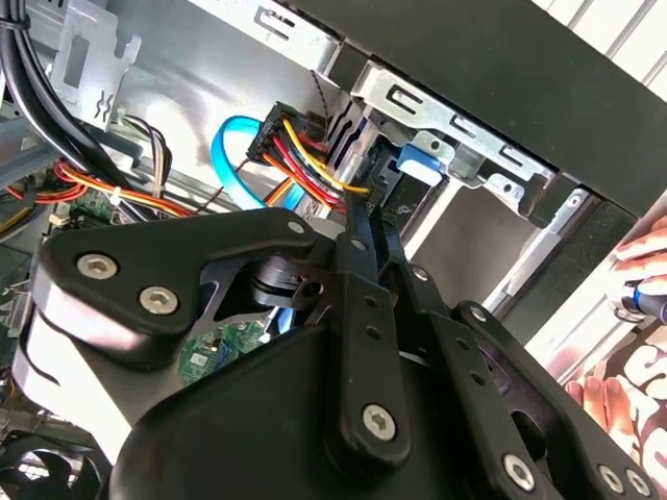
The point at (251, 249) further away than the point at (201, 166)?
no
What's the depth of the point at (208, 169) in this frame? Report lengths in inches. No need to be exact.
12 inches
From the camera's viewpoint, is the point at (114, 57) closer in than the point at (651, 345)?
yes
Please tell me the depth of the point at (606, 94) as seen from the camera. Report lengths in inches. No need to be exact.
5 inches
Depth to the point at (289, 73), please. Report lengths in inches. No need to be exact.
11 inches
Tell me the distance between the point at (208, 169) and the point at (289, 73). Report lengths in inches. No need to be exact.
4 inches
